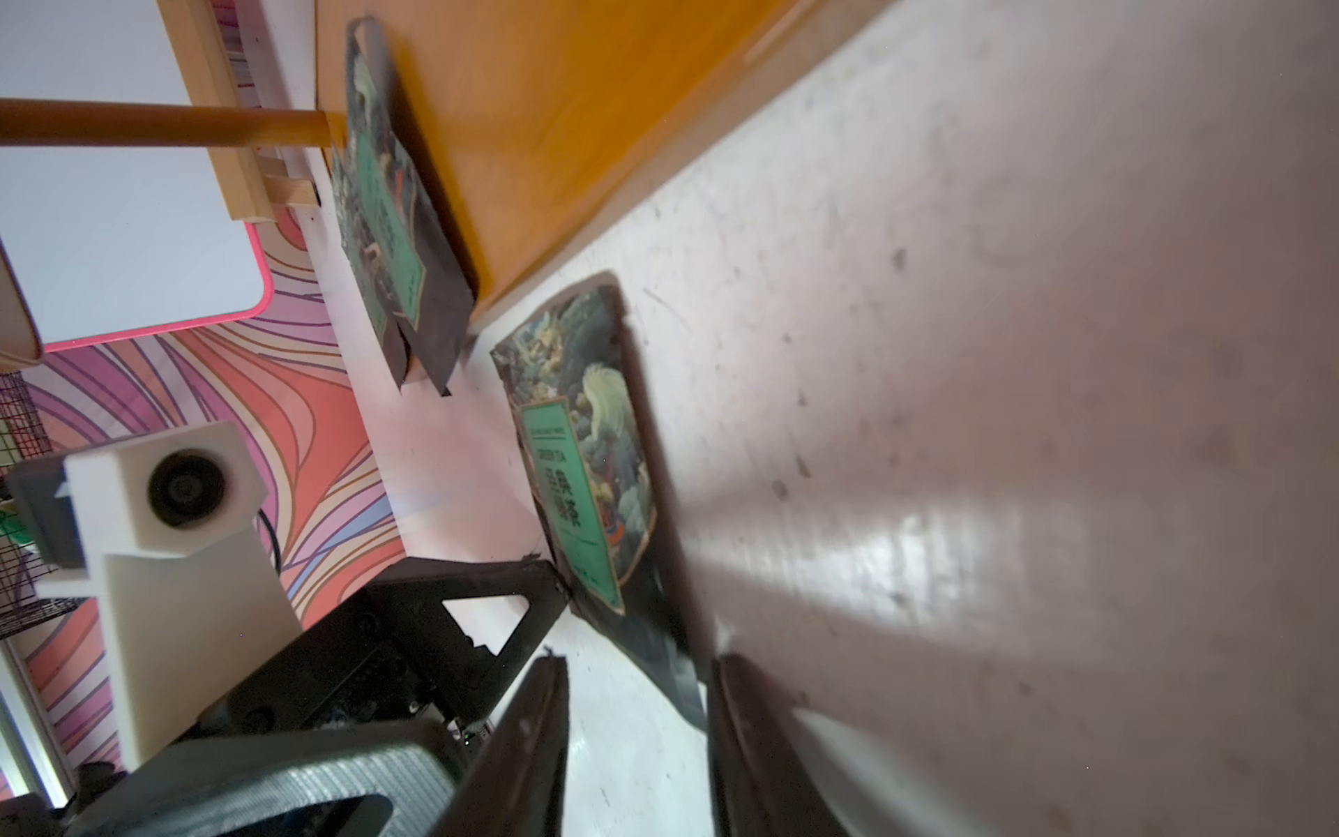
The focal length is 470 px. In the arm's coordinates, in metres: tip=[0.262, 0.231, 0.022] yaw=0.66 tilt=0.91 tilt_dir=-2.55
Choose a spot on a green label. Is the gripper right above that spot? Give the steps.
Green label: at (560, 469)
Going straight down, the gripper lands at: (685, 659)
Offset right in the image ≈ -0.048 m
Offset up in the image ≈ 0.022 m
Image right, in the arm's axes = (cos(yaw), sin(yaw)) = (cos(0.66), sin(0.66)) = (0.790, 0.613)
Image up, in the arm's axes = (-sin(yaw), cos(yaw)) = (-0.613, 0.790)
Move = offset right × image right + offset up × image up = -0.048 × (0.790, 0.613) + 0.022 × (-0.613, 0.790) = (-0.051, -0.012) m
New position = tip + move = (0.262, 0.231) + (-0.051, -0.012) = (0.211, 0.219) m
Length of the move = √((-0.051)² + (-0.012)²) = 0.052 m
Lined up (within 0.02 m)? 0.052 ≥ 0.02, so no
